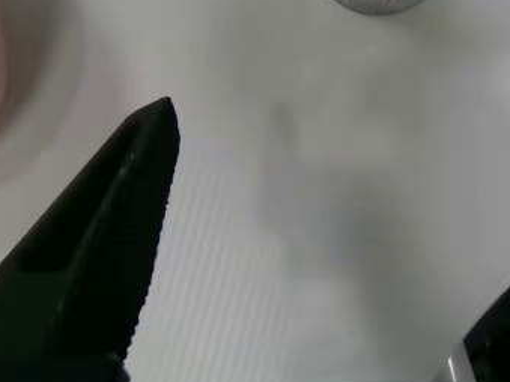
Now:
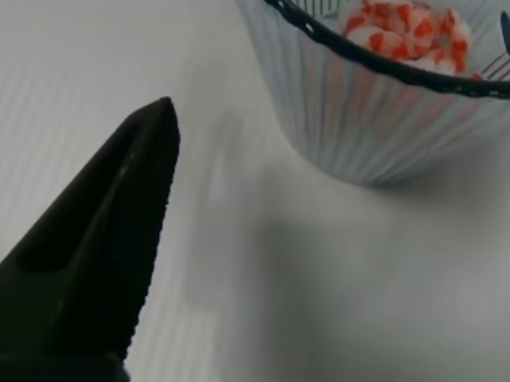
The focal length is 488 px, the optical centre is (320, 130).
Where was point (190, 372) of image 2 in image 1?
[261, 127]
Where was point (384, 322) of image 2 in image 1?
[385, 103]
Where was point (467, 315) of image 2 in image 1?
[439, 101]
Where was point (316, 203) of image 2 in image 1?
[343, 28]
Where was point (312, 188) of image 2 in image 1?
[340, 18]
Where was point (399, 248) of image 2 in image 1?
[397, 58]
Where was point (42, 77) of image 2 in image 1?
out of view
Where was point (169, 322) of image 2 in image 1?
[247, 97]
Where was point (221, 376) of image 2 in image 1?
[280, 130]
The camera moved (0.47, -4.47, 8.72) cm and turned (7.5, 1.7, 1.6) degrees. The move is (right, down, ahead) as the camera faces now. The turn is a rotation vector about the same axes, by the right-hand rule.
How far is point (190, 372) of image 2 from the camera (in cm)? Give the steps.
Match in image 1: (261, 127)
Lens distortion: small
With the camera's turn undone = (261, 127) rotated by (-7.5, -1.7, -1.6) degrees = (247, 193)
Disparity in y = 193 − 372 = -179 px
Pixels from centre = 193 − 130 = 63 px
Depth = (focal length × move down − pixels from centre × move ahead) ÷ disparity = (488 × (-4.47) − 63 × 8.72) ÷ (-179) = (-2181.36 − 549.36) ÷ (-179) = -2730.72 ÷ (-179) = 15.3 cm
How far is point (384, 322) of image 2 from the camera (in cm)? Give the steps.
Match in image 1: (385, 103)
Lens distortion: small
With the camera's turn undone = (385, 103) rotated by (-7.5, -1.7, -1.6) degrees = (370, 165)
Disparity in y = 165 − 322 = -157 px
Pixels from centre = 165 − 130 = 35 px
Depth = (focal length × move down − pixels from centre × move ahead) ÷ disparity = (488 × (-4.47) − 35 × 8.72) ÷ (-157) = (-2181.36 − 305.2) ÷ (-157) = -2486.56 ÷ (-157) = 15.8 cm
